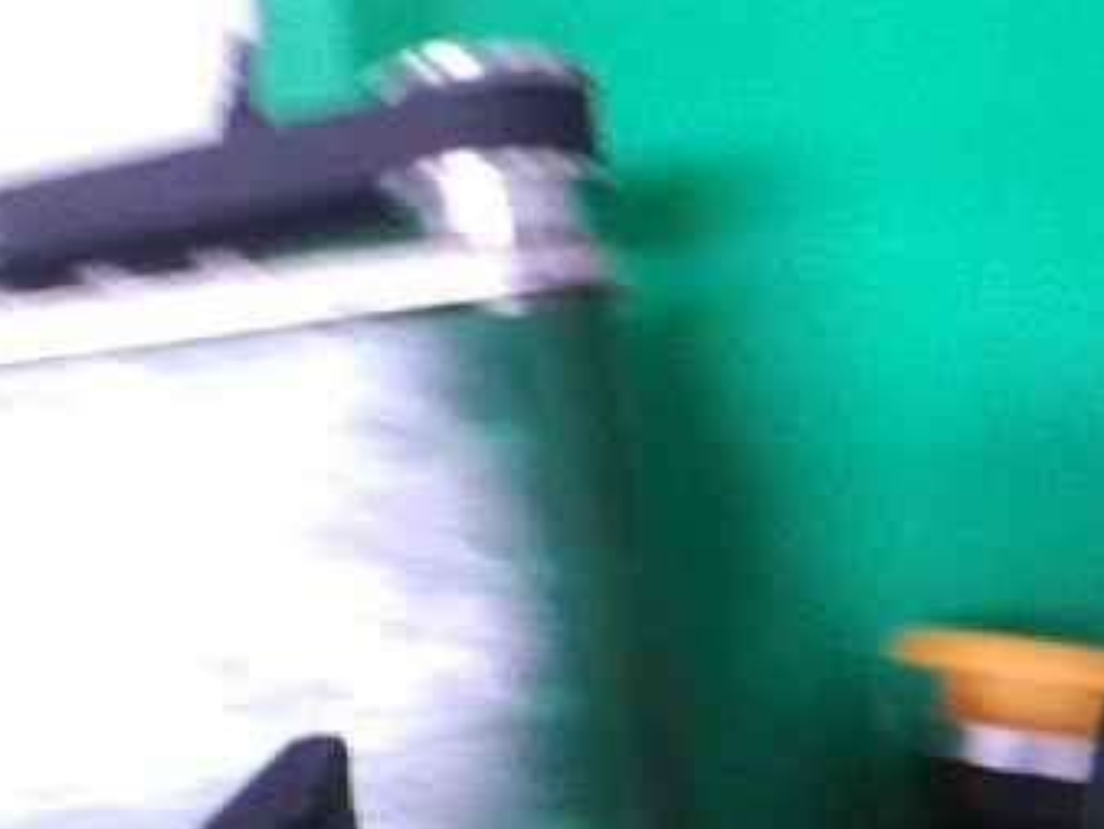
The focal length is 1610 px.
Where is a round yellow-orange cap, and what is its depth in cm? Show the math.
Location: (1000, 679)
Edge pixels: (1020, 729), (1032, 638)
Size in the image = sqrt((1032 - 1020)**2 + (729 - 638)**2) = 92 px
Real size ~ 1.2 cm
Depth = focal length * real size / size in the image = 1610 * 1.2 / 92 = 21.0 cm
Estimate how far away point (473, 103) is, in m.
0.19
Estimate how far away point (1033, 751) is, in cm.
21.4
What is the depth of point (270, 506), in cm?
18.1
